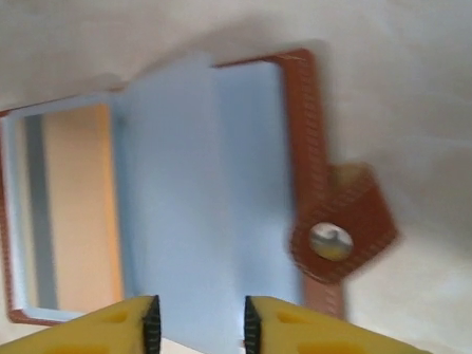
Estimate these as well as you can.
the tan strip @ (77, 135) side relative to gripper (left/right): left
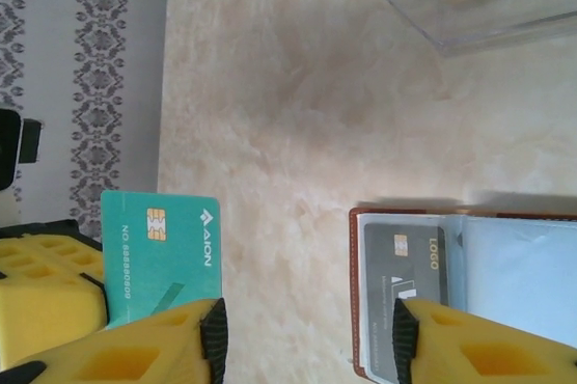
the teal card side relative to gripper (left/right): left
